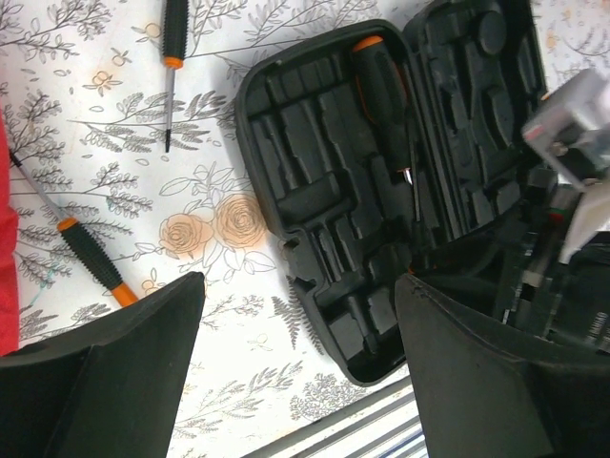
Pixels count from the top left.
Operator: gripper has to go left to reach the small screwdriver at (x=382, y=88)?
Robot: No
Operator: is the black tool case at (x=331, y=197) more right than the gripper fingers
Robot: Yes
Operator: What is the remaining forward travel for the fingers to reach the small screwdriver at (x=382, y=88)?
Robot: 16.2 centimetres
